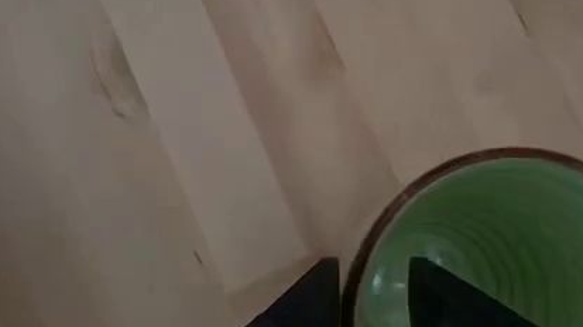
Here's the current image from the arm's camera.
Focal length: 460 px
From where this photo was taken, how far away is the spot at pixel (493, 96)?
21.8 cm

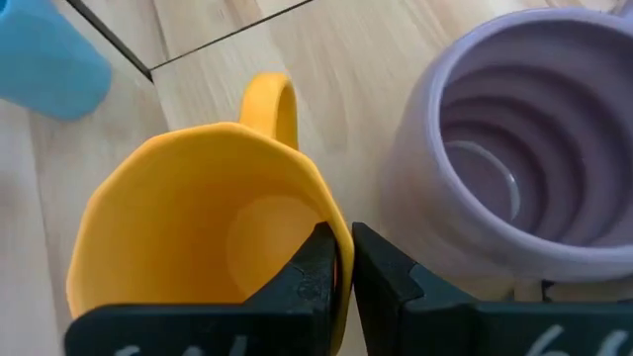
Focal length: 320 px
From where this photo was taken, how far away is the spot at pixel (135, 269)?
12.1 cm

